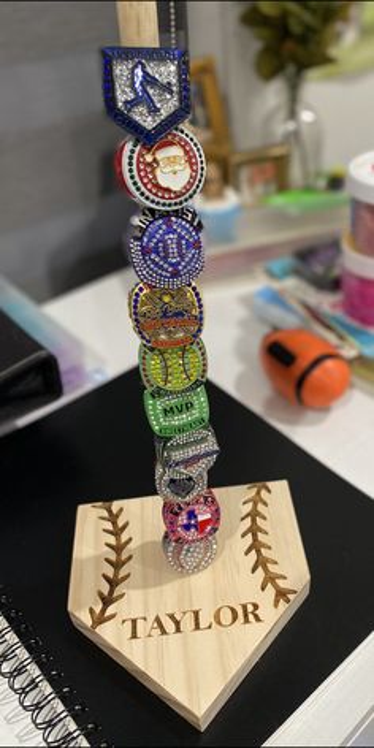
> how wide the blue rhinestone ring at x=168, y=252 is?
0.03m
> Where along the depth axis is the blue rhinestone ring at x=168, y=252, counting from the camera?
0.48m
